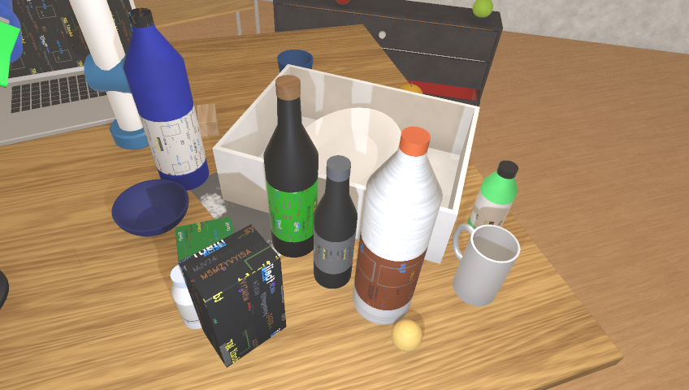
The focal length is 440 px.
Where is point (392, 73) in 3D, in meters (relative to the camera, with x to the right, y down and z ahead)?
(0.127, -0.319, 1.144)

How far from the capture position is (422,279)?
27.31 inches

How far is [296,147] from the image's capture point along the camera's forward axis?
56.7 cm

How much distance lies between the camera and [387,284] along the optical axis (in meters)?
0.561

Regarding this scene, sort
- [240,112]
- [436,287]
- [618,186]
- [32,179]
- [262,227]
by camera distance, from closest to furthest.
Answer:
[436,287] < [262,227] < [32,179] < [240,112] < [618,186]

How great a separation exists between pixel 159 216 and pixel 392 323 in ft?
1.422

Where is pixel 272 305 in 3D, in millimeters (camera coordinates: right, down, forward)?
(-92, 141, 559)

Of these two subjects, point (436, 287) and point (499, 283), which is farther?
point (436, 287)

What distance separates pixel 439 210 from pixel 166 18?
148.4 cm

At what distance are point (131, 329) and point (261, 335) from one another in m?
0.187

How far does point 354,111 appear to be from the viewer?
87.7 cm

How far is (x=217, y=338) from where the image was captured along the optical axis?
1.701ft

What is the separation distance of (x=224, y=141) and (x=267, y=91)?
0.165 m

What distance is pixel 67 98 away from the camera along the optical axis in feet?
3.166

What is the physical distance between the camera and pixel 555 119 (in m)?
2.346

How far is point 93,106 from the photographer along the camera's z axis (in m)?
0.953

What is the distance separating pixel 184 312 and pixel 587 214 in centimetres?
178.1

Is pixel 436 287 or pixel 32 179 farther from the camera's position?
pixel 32 179

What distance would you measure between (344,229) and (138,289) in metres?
0.333

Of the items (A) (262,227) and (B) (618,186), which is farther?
(B) (618,186)

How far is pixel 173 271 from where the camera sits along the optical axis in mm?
554

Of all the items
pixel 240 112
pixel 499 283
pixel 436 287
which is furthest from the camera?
pixel 240 112

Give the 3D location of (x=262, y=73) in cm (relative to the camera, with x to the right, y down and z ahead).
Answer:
(-20.8, -31.0, 110.9)
